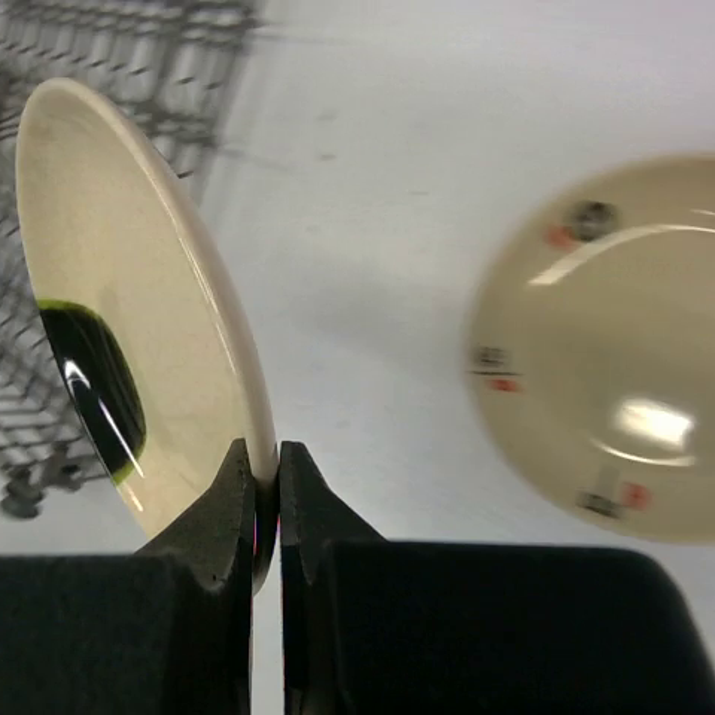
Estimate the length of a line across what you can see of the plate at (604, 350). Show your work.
Actual size ≈ 14.8 cm
Edge pixels: (604, 176), (604, 526)
Apparent size = 526 − 176 = 350 px
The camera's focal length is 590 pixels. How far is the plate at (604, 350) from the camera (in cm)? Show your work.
Depth = focal length × actual size ÷ apparent size = 590 × 14.8 ÷ 350 = 24.9 cm
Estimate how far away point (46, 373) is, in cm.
53.2
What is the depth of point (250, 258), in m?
0.411
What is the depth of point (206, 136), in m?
0.436
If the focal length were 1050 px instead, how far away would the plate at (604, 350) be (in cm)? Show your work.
Depth = focal length × actual size ÷ apparent size = 1050 × 14.8 ÷ 350 = 44.4 cm
